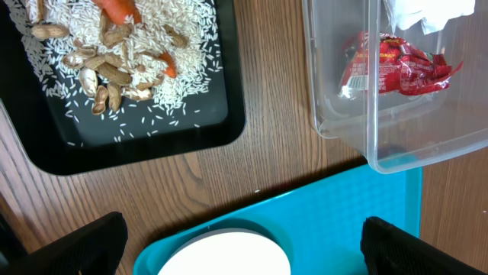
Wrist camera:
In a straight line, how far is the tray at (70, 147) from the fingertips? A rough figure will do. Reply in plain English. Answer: Straight-line range from the fingertips to the tray at (70, 147): 230 mm.
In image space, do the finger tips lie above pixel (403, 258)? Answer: Yes.
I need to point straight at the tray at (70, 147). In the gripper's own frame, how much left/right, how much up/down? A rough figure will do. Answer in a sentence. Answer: Aligning the claw with the tray at (70, 147) in the gripper frame takes 174 mm to the left and 44 mm down.
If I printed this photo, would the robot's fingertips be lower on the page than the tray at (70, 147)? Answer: Yes.
